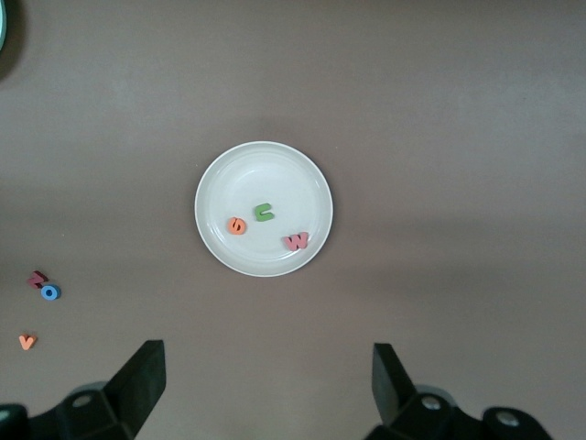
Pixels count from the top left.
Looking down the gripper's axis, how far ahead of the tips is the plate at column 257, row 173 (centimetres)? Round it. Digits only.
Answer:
37
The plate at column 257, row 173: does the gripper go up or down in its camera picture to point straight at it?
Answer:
up
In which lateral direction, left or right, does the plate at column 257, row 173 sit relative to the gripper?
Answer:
left
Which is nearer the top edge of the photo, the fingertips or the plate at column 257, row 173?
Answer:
the plate at column 257, row 173
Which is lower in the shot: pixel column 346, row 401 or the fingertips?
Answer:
pixel column 346, row 401
